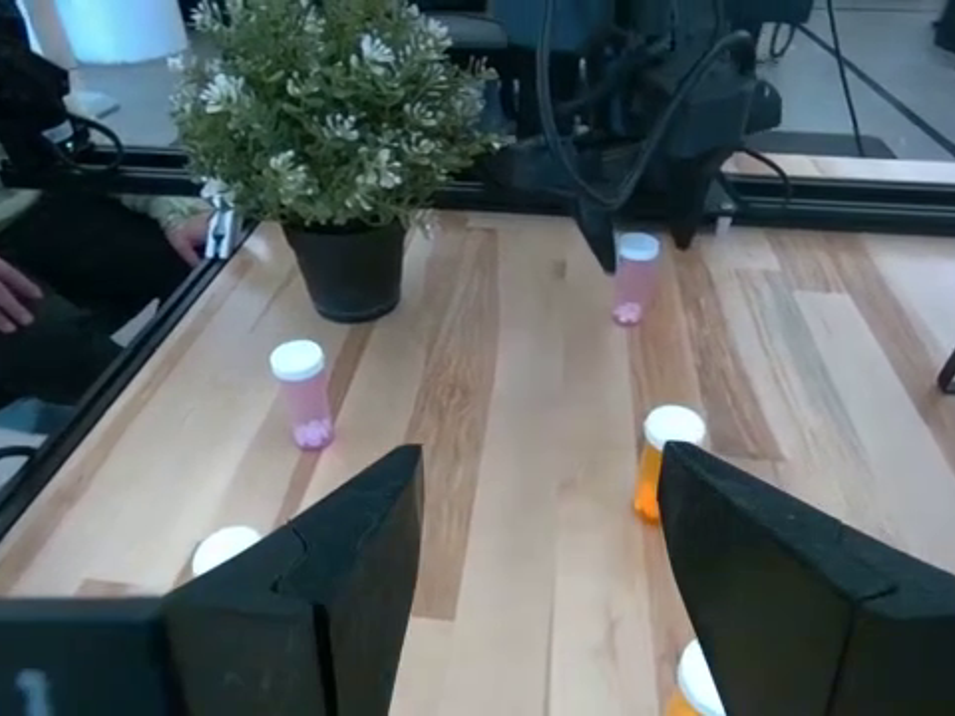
(1) If the orange bottle located at (671,424) were slid sideways to the nearer side edge of the photo, which edge would it reach, right or left?
Solution: right
(2) If a scanner read the photo column by column starting from the right, which would it reach first: the white cap located at (297,358) or the orange bottle located at (671,424)?
Solution: the orange bottle
(3) Would the white cap located at (297,358) be on the left or right hand side of a person looking over the camera's shoulder?
Solution: left
